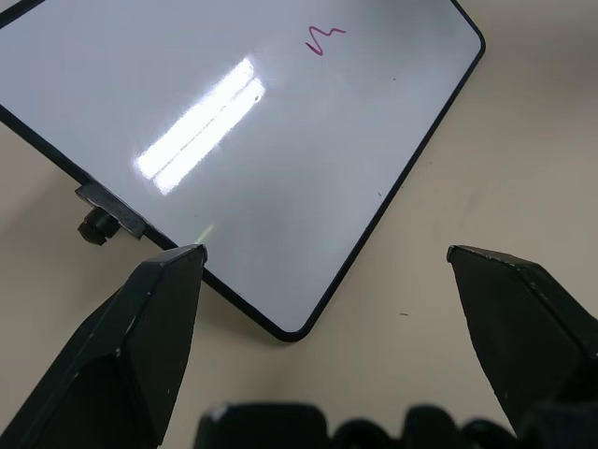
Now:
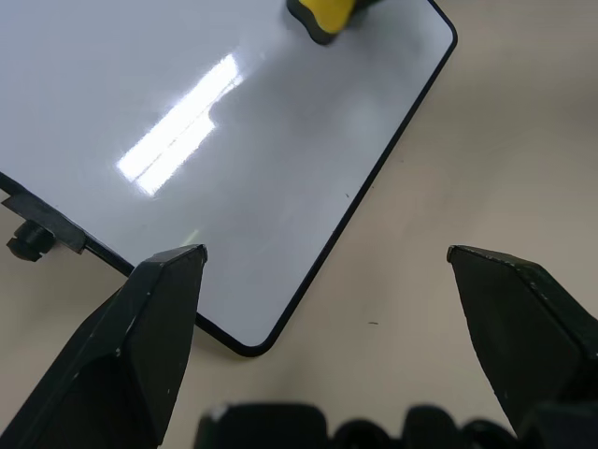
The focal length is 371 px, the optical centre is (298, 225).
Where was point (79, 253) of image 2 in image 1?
[139, 238]
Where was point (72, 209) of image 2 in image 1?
[133, 198]
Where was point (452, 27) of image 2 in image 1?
[480, 35]
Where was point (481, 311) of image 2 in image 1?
on the gripper
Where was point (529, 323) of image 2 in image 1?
on the gripper
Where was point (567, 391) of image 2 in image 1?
on the gripper
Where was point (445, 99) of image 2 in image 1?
[475, 103]
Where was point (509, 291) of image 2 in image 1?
on the gripper
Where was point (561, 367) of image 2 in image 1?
on the gripper
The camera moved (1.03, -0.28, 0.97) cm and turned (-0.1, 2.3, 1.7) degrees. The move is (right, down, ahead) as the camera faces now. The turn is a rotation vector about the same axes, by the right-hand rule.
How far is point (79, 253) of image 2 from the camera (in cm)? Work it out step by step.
Same point in image 1: (139, 238)
Lens distortion: small
Corrected for the turn = (139, 238) rotated by (0.1, -2.3, -1.7) degrees = (122, 243)
Parallax in x = 122 - 79 = 43 px
Pixels from centre = 122 - 298 = -176 px
Depth = (focal length × move right - pixels from centre × move ahead) / parallax = (371 × 1.03 - (-176) × 0.97) / 43 = (382.13 - (-170.72)) / 43 = 552.85 / 43 = 12.9 cm
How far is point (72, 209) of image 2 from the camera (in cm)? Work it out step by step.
Same point in image 1: (133, 198)
Lens distortion: small
Corrected for the turn = (133, 198) rotated by (0.1, -2.3, -1.7) degrees = (114, 202)
Parallax in x = 114 - 72 = 42 px
Pixels from centre = 114 - 298 = -184 px
Depth = (focal length × move right - pixels from centre × move ahead) / parallax = (371 × 1.03 - (-184) × 0.97) / 42 = (382.13 - (-178.48)) / 42 = 560.61 / 42 = 13.3 cm
